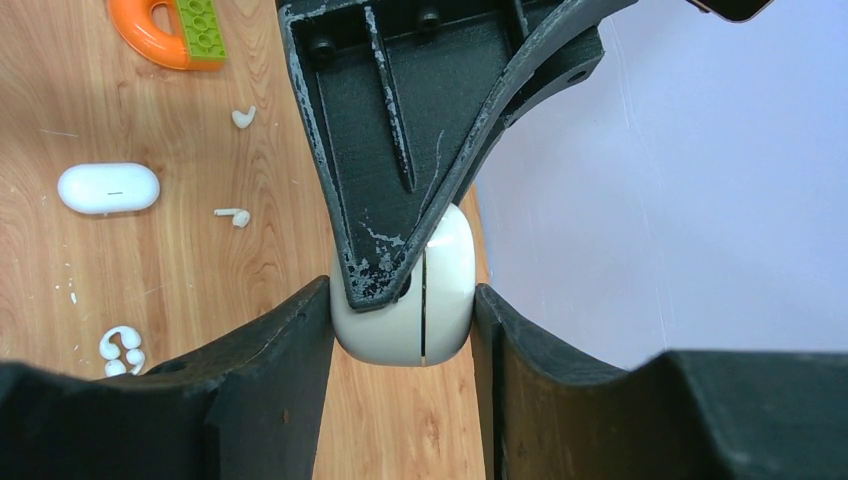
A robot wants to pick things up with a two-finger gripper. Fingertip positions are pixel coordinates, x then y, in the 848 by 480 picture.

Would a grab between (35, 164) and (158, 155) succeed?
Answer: No

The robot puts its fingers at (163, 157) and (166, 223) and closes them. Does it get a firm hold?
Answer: No

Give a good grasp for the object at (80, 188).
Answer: [[103, 155], [118, 226]]

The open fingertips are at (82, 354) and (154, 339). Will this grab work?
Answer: Yes

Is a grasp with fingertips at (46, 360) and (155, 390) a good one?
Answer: No

